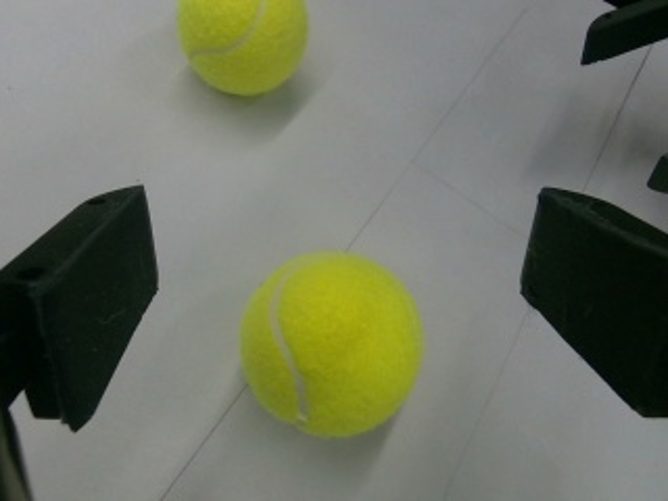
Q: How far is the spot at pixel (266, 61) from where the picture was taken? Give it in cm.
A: About 21.6 centimetres
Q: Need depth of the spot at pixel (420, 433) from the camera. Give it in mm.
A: About 196 millimetres
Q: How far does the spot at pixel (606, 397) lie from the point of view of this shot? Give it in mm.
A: About 223 millimetres
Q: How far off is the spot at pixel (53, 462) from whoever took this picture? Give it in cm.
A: About 16.0 centimetres
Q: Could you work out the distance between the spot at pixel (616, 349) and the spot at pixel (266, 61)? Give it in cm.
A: About 19.2 centimetres
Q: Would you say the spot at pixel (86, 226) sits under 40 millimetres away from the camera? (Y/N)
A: N
